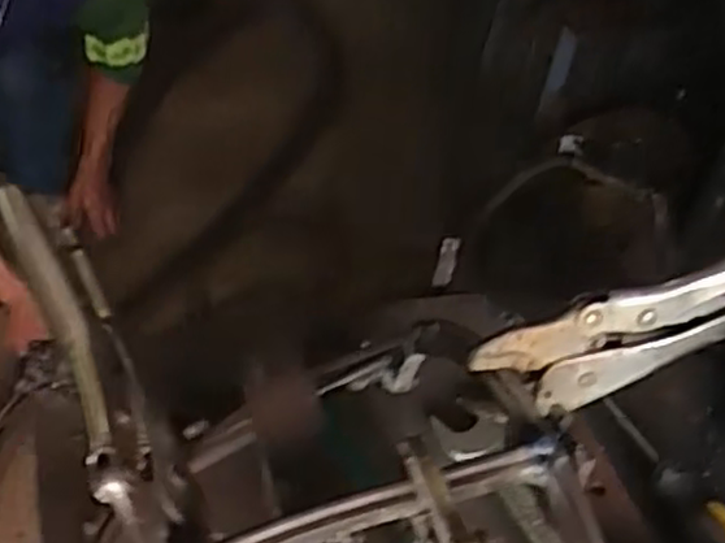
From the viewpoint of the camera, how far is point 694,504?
44.8 cm

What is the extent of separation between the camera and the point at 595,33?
5.958 feet

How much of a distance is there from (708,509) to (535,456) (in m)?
0.177

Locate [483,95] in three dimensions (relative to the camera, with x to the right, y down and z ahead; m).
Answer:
(0.245, -0.354, 1.785)

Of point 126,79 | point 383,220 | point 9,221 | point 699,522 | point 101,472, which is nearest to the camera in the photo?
point 101,472

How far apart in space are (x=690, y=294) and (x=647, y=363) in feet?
0.109

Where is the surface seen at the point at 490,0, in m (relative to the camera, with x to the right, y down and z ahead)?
(0.271, -0.572, 1.874)

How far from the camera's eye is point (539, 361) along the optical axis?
35.3cm

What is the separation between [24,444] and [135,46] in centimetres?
61.9

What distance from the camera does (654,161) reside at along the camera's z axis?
1.553 m

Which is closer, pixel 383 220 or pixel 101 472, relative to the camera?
pixel 101 472

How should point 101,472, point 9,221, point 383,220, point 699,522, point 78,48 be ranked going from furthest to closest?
point 383,220, point 78,48, point 699,522, point 9,221, point 101,472

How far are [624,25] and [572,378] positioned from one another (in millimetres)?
1604

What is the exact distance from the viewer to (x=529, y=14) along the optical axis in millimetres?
1824

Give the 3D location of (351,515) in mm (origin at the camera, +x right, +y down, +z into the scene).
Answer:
(-4, 84, 307)

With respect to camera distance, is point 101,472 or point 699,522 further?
point 699,522

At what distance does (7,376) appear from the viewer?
1343mm

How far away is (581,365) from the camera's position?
0.355 m

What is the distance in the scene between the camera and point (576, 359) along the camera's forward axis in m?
0.355

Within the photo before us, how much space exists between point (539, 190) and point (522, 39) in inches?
13.49

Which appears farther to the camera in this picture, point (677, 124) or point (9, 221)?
point (677, 124)

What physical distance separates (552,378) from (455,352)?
52 mm

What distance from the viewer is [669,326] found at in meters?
0.357
